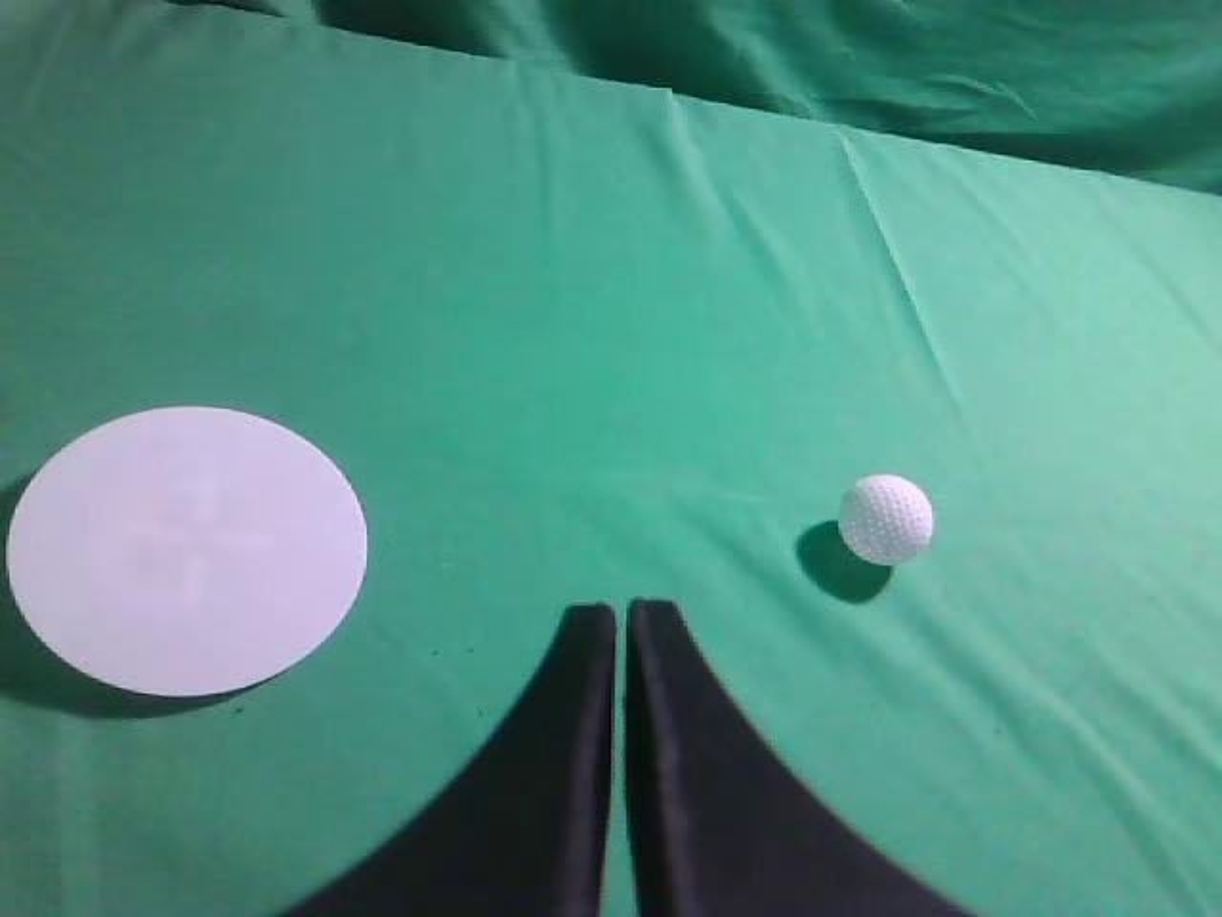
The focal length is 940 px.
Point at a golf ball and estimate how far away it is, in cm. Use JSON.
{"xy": [884, 511], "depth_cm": 40.1}
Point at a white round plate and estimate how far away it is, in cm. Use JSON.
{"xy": [188, 543], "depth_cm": 34.3}
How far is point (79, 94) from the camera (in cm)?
51.1
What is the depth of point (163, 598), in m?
0.328
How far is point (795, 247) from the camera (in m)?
0.587
